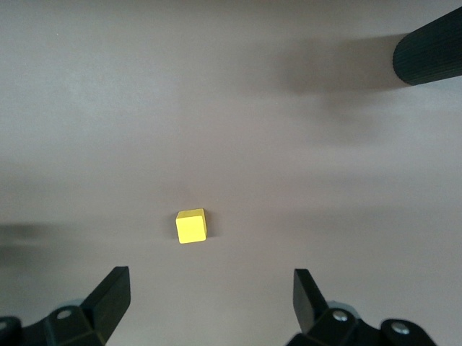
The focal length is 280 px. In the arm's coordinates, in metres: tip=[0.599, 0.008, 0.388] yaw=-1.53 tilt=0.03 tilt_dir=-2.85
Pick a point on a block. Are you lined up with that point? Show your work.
Block: at (191, 225)
Going straight down, the gripper lands at: (223, 175)
Error right in the image ≈ -0.061 m
Error up in the image ≈ -0.086 m
Image right, in the arm's axes = (cos(yaw), sin(yaw)) = (cos(-1.53), sin(-1.53)) = (0.041, -0.999)
Image up, in the arm's axes = (-sin(yaw), cos(yaw)) = (0.999, 0.041)
Move = error right * image right + error up * image up = -0.061 * (0.041, -0.999) + (-0.086) * (0.999, 0.041) = (-0.088, 0.057) m
Goal = tip + move = (0.599, 0.008) + (-0.088, 0.057) = (0.511, 0.065) m
Length of the move = sqrt((-0.088)^2 + 0.057^2) = 0.105 m
Lined up (within 0.02 m)? 0.105 >= 0.02, so no
